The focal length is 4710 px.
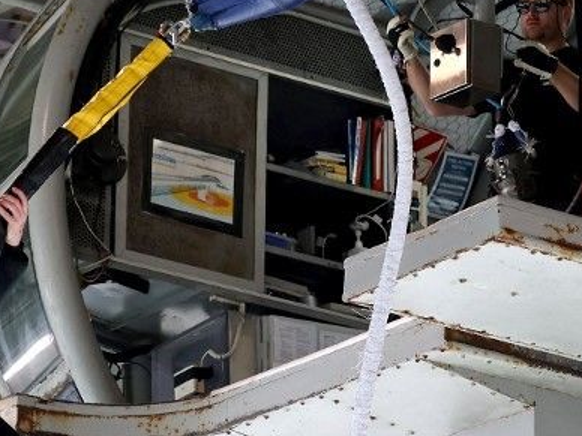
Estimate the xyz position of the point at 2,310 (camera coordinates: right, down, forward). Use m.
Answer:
(-1.28, 0.41, 20.91)

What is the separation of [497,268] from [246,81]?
28.6ft

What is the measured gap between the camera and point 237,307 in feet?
71.3

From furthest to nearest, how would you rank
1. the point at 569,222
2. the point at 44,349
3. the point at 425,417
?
1. the point at 44,349
2. the point at 425,417
3. the point at 569,222

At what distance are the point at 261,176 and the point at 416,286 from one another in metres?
8.13

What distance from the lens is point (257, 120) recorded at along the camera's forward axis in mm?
22393

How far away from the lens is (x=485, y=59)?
51.3 feet

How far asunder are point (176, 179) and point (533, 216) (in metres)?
8.19

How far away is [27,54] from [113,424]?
3.63 meters

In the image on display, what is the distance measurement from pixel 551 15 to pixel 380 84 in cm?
530

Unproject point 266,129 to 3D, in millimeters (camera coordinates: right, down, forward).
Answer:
(-118, -423, 22517)

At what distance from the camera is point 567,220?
45.0 ft

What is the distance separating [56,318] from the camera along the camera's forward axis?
20.1m

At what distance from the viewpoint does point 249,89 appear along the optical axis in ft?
73.9

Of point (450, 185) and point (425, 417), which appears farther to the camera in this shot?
point (450, 185)

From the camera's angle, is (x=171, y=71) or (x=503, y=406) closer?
(x=503, y=406)

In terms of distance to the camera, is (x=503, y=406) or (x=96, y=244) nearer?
(x=503, y=406)

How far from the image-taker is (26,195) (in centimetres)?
1632

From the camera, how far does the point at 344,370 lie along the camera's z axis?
1647cm

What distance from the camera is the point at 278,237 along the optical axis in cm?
2241

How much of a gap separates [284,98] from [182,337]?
1.61 m

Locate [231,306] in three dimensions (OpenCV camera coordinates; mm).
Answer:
(-273, 408, 21708)

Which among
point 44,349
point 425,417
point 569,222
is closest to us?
point 569,222
